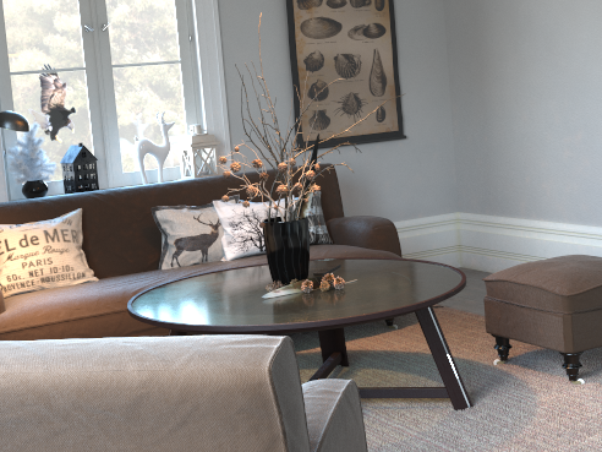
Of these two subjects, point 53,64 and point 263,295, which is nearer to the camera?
point 263,295

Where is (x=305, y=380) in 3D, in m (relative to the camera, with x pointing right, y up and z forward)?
(0.02, -0.65, 4.63)

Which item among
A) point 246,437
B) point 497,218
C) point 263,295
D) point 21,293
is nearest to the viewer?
point 246,437

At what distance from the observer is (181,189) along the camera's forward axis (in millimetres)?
5565

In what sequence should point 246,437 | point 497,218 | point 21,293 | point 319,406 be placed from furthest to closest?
point 497,218, point 21,293, point 319,406, point 246,437

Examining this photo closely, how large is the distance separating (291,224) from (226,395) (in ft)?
7.08

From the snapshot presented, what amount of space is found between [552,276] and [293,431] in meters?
2.50

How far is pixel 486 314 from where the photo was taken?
463 cm

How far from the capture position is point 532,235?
645 cm

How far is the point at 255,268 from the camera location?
15.5 ft

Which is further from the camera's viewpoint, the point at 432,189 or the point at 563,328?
the point at 432,189

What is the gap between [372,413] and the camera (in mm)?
4104

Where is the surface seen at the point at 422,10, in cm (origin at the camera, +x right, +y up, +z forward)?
(77, 137, 688)

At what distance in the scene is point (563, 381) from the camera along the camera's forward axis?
431 cm

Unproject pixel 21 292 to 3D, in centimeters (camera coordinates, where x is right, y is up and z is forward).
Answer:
(-127, -30, 493)

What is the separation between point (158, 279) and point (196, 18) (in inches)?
73.7

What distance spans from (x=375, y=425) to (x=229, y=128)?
2.76 meters

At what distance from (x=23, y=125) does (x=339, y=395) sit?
2226mm

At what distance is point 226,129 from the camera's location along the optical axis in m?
6.26

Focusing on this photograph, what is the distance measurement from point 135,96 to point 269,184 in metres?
0.97

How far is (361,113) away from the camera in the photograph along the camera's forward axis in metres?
6.68

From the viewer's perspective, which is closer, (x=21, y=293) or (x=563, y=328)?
(x=563, y=328)

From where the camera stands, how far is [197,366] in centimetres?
198
